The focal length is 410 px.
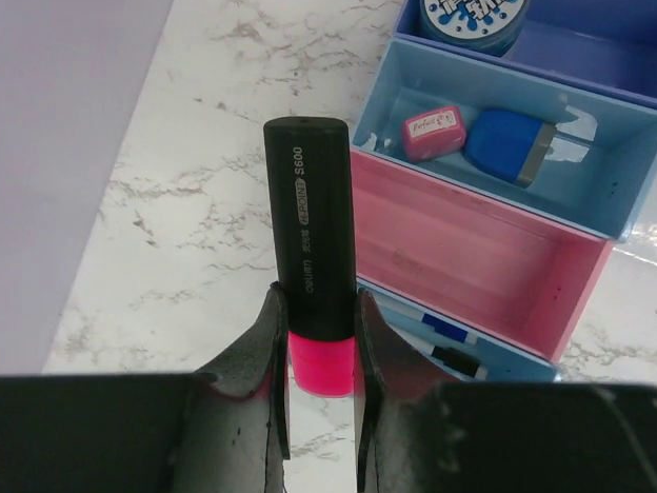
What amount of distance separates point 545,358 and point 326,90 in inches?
10.10

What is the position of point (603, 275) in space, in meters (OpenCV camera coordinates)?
(0.195, 0.020, 0.288)

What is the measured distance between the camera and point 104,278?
1.310 feet

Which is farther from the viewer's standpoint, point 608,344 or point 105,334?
point 105,334

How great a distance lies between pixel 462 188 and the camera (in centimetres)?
24.6

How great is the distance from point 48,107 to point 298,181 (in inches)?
12.20

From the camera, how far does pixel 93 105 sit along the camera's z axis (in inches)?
14.01

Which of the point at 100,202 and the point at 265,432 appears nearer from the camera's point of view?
the point at 265,432

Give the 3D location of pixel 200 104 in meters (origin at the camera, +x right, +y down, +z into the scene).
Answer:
(-0.116, -0.129, 0.375)

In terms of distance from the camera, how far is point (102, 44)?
341 millimetres

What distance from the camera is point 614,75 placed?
0.28 m

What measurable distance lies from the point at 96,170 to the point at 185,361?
0.20 m

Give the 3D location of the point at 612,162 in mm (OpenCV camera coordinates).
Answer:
(191, -56, 273)

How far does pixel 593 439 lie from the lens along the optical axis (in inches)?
1.22

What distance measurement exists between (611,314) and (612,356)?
30 millimetres

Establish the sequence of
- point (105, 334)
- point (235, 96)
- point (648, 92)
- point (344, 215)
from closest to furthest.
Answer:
point (344, 215), point (648, 92), point (235, 96), point (105, 334)

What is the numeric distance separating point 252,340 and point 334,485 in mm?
297

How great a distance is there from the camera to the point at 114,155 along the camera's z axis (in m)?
0.40

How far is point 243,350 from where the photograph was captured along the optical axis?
0.09m

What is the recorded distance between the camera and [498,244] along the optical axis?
0.30 meters

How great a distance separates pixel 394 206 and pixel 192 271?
190mm

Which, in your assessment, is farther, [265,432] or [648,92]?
[648,92]

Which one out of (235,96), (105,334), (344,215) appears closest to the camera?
(344,215)
